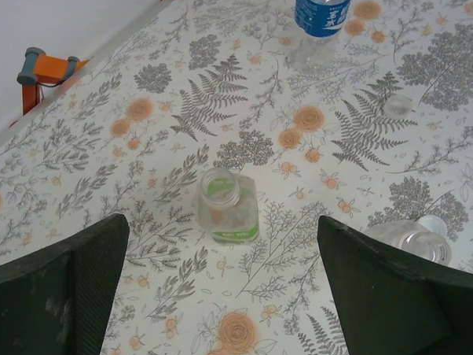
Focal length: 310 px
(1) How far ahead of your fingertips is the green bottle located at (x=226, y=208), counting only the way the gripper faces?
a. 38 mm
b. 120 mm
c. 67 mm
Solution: c. 67 mm
